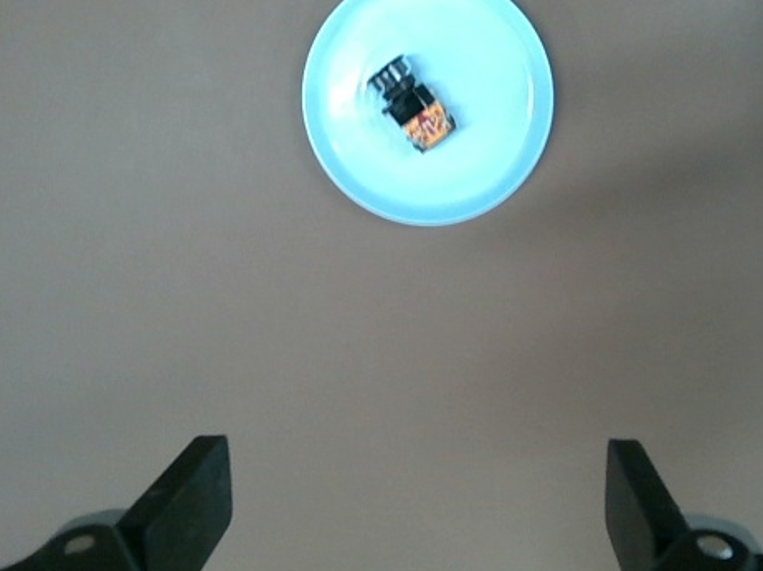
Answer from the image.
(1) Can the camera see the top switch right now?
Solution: no
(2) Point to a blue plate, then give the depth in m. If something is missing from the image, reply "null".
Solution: (x=486, y=47), 0.475 m
